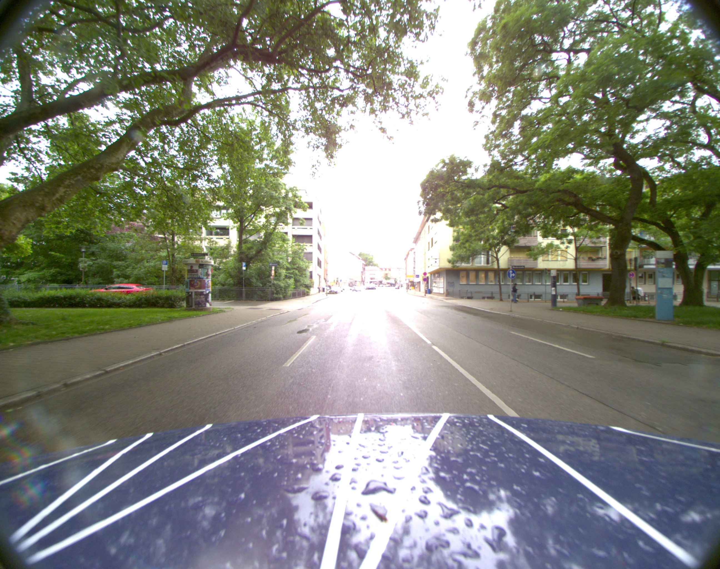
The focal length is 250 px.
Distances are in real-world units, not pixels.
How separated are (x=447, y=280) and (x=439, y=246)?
472cm

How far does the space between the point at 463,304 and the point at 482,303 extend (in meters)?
2.01

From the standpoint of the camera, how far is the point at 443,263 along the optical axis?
32.9 metres

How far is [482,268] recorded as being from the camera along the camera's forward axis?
32910 mm

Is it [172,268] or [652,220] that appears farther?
[172,268]

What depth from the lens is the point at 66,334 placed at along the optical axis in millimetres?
7123

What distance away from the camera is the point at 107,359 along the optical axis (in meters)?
5.76

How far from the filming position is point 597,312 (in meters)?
13.0

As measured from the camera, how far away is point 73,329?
25.5 feet

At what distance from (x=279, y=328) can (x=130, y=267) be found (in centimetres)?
2572

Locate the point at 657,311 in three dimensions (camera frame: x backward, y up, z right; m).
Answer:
(-10.14, -0.97, 11.86)

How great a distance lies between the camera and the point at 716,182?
37.1 feet

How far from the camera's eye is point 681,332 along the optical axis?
849 cm

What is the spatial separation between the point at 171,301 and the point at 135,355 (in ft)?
38.3

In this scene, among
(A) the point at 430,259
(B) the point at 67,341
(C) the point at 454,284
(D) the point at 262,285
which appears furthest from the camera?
(A) the point at 430,259

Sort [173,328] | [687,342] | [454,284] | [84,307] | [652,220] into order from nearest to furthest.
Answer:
[687,342] → [173,328] → [652,220] → [84,307] → [454,284]

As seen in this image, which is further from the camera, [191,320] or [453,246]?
[453,246]

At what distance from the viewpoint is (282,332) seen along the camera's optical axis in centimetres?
921

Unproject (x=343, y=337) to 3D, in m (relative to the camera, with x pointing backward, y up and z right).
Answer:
(-8.18, -1.64, -0.58)

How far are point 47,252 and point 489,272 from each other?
48633 mm

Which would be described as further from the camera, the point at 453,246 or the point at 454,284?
the point at 454,284

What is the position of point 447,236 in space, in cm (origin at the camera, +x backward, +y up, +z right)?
(-3292, 657, 1125)

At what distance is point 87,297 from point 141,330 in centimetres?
1112
